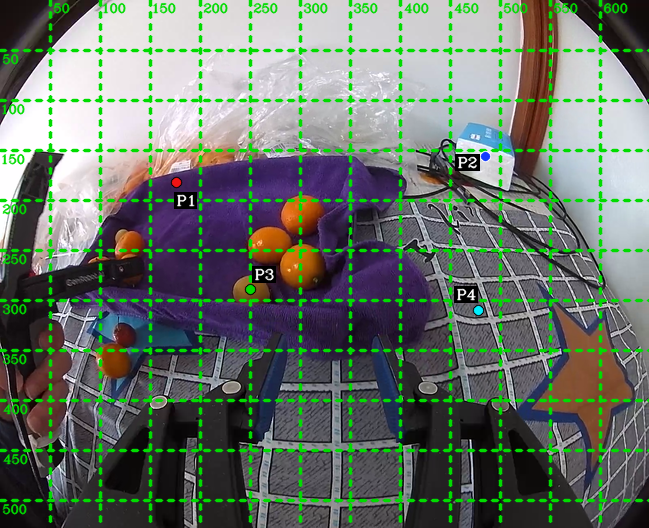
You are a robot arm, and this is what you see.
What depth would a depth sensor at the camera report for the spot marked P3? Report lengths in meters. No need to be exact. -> about 0.17 m
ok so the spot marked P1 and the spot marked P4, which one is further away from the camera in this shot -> the spot marked P1
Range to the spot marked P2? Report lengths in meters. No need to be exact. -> about 0.26 m
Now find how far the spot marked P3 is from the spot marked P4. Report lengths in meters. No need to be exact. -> about 0.17 m
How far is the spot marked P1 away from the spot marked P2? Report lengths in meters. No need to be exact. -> about 0.44 m
